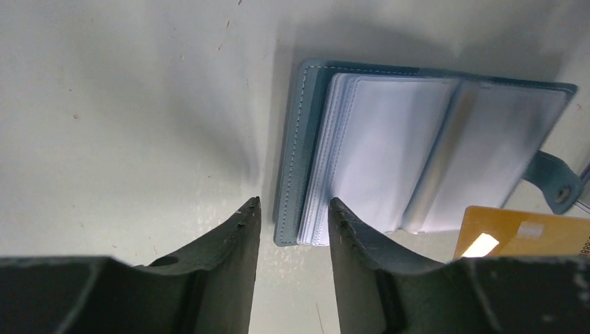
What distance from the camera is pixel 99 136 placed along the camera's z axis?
0.124 meters

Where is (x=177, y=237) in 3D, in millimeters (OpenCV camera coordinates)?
(-65, 38, 162)

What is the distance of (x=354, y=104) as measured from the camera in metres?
0.133

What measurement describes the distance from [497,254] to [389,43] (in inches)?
4.41

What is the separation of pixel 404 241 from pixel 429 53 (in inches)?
5.11

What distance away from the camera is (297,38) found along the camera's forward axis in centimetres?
12.3

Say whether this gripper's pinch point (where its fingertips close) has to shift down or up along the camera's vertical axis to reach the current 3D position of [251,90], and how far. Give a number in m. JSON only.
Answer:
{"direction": "up", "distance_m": 0.052}

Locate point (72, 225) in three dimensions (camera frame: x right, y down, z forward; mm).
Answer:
(-108, 28, 143)

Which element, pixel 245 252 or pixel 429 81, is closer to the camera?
pixel 245 252

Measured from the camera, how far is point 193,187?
0.148 metres

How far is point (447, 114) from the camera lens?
148mm

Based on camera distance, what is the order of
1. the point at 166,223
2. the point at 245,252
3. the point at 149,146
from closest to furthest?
the point at 245,252 → the point at 149,146 → the point at 166,223

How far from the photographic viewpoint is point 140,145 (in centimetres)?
13.1

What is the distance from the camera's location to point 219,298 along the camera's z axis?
0.231ft

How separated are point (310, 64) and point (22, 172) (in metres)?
0.130

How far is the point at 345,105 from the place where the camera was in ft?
0.434

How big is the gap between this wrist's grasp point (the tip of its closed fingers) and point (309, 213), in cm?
1.7

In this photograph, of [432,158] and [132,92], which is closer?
[132,92]

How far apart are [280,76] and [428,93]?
0.069 m

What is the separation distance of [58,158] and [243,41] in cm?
9.3

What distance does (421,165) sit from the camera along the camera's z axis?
16.2 centimetres

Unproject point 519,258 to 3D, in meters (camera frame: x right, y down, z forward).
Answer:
(0.026, 0.011, 0.035)

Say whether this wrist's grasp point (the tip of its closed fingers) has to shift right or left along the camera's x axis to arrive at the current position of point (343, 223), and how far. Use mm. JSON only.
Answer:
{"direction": "right", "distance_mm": 18}

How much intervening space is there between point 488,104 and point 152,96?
15.7cm

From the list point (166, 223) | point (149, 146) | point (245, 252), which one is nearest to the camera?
point (245, 252)

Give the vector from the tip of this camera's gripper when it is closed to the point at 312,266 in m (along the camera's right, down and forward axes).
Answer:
(0.012, 0.048, 0.054)

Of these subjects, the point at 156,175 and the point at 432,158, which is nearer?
the point at 156,175
